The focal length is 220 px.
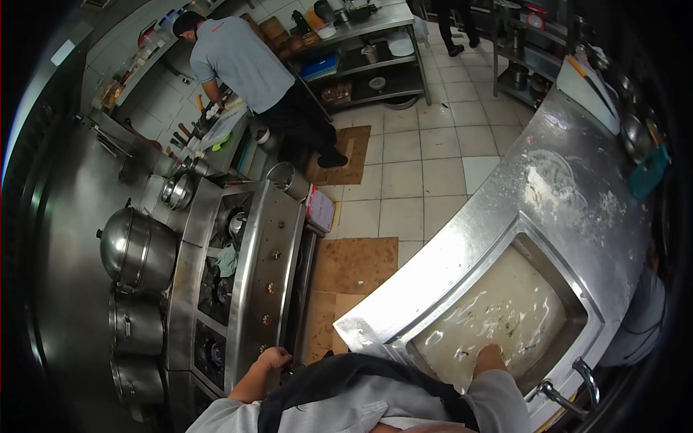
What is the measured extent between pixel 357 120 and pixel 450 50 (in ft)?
4.531

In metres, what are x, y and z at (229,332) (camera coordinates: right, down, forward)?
(-0.503, 0.520, 0.797)

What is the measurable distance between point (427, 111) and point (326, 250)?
143.7cm

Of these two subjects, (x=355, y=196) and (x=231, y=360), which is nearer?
(x=231, y=360)

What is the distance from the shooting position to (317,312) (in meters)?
1.438

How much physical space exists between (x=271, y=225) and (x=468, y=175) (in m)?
1.284

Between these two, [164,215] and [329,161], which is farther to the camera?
[329,161]

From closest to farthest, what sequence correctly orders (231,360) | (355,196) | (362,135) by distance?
(231,360) → (355,196) → (362,135)

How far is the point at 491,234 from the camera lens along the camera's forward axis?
0.439m

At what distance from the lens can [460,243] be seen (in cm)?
46.7

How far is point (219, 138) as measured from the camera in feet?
3.561

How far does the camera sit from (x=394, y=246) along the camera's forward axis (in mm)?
1407

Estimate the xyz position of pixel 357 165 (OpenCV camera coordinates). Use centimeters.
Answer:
(12.7, -40.2, 177.6)

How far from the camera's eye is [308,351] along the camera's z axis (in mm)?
1357

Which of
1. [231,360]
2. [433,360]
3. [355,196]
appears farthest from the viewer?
[355,196]

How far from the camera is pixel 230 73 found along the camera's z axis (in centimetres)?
89.0

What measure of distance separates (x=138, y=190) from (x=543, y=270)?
6.578 ft

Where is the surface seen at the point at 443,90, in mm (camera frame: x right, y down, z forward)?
(943, -1166, 1678)

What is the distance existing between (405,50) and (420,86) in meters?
0.474

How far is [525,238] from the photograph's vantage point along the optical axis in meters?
0.426

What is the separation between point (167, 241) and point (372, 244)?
1.253 m

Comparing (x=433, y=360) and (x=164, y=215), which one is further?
(x=164, y=215)

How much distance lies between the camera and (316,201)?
57.77 inches
